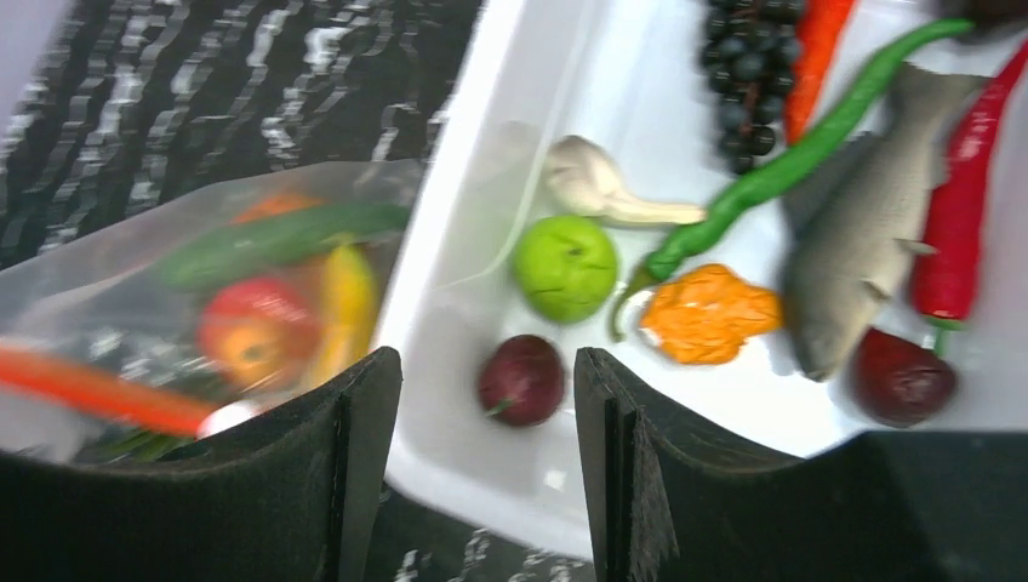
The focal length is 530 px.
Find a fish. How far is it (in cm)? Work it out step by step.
Location: (858, 245)
Endpoints: (784, 319), (978, 77)
Size in the image = sqrt((978 - 784)^2 + (319 - 77)^2) = 310 px
Real size: about 18.7 cm
Distance = focal length * real size / size in the image = 530 * 18.7 / 310 = 32.0 cm
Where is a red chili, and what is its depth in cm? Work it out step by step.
Location: (943, 279)
Endpoints: (935, 325), (988, 81)
Size in the image = sqrt((988 - 935)^2 + (325 - 81)^2) = 250 px
Real size: about 14.7 cm
Distance = focal length * real size / size in the image = 530 * 14.7 / 250 = 31.2 cm
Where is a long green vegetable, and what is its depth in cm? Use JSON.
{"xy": [769, 181], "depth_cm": 32.9}
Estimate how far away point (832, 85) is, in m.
0.34
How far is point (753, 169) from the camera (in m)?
0.34
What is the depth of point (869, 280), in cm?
29.4
